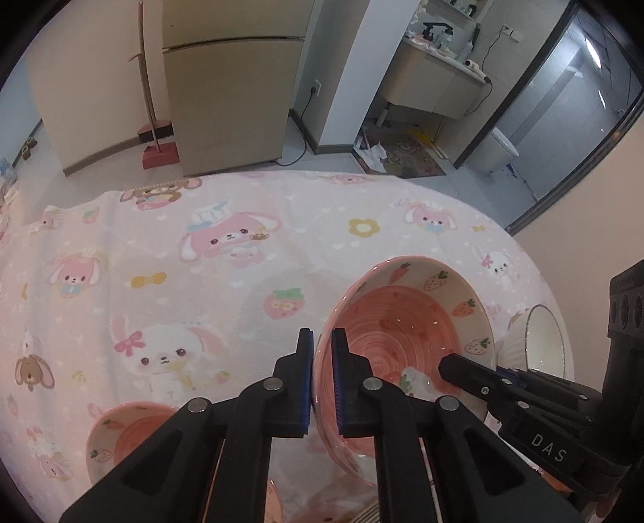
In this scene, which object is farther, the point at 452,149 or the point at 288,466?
the point at 452,149

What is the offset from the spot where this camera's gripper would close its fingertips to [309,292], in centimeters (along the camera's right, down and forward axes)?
(-1.0, -1.8, 7.6)

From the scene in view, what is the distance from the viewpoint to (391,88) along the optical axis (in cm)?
106.4

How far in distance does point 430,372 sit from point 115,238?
11.70 inches

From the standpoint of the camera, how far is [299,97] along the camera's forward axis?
1.30m

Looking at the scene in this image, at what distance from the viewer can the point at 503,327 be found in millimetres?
247

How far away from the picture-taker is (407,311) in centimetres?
16.1

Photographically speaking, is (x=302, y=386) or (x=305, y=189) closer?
(x=302, y=386)

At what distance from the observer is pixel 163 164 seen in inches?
41.08

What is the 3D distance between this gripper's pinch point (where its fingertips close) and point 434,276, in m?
0.08

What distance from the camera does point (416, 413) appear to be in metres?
0.07

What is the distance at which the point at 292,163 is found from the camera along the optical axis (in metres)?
1.27

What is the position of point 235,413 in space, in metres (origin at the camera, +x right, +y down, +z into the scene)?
(-0.026, 0.043, 0.063)

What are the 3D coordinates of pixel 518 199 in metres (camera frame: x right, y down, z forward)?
(2.214, -0.809, 2.040)

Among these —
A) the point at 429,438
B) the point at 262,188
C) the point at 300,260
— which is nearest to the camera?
the point at 429,438

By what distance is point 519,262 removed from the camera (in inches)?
12.39

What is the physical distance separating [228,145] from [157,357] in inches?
43.30

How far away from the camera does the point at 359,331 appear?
0.15 metres

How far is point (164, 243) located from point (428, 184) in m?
1.70

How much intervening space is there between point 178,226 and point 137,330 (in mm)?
102

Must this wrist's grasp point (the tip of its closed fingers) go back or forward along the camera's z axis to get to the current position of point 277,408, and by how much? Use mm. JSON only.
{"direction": "back", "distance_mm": 59}

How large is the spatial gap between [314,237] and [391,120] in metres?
2.07

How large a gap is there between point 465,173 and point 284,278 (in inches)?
87.25

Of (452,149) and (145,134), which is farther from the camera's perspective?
(452,149)

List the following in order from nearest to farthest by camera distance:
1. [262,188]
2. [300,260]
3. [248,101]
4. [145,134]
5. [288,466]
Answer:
[288,466], [300,260], [262,188], [248,101], [145,134]

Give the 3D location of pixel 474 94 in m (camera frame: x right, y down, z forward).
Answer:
(1.041, -1.209, 1.114)

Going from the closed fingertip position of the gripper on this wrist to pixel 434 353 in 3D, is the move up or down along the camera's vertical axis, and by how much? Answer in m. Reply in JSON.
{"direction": "down", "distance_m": 0.023}
